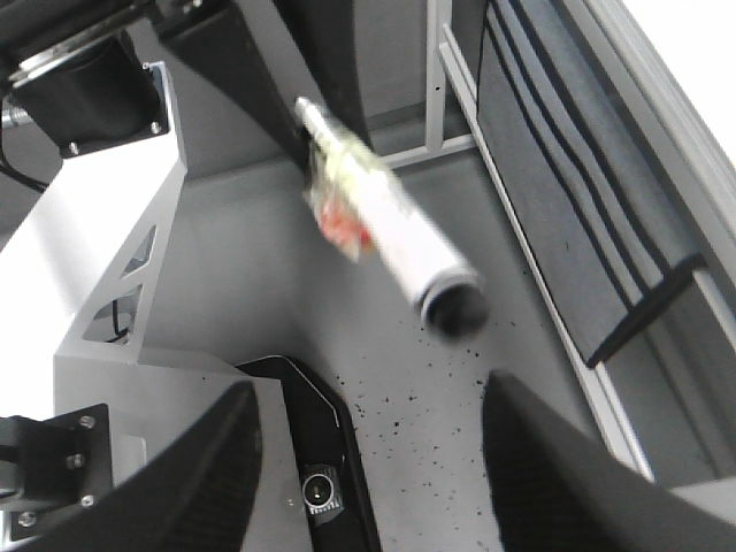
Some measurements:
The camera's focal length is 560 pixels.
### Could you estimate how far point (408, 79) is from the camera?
About 110.2cm.

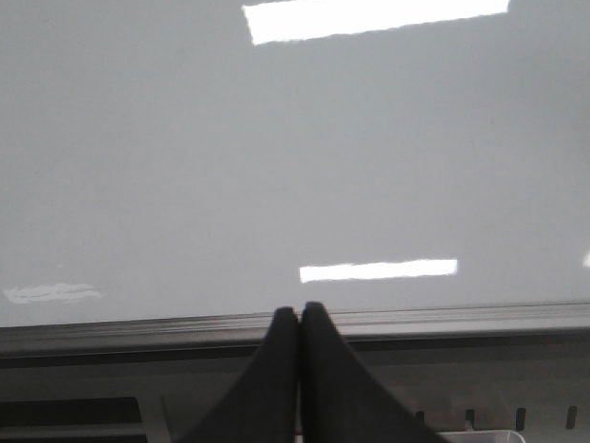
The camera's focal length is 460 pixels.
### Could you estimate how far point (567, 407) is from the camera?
About 36.5cm.

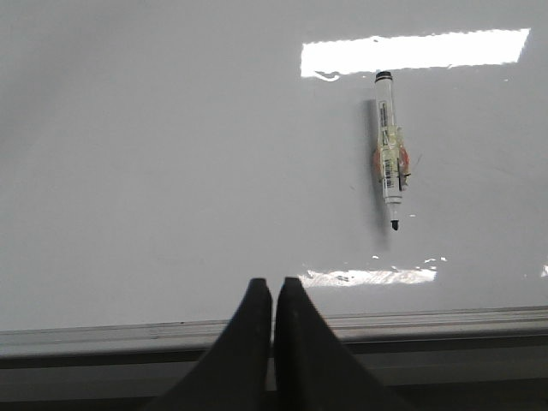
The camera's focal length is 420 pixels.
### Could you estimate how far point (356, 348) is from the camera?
About 32.7cm.

